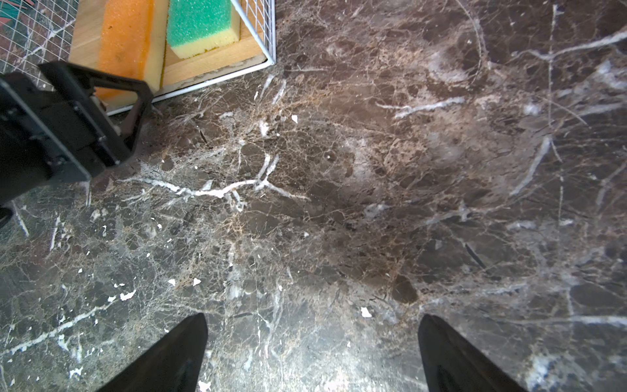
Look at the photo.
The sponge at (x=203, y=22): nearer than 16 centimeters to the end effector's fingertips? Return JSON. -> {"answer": false}
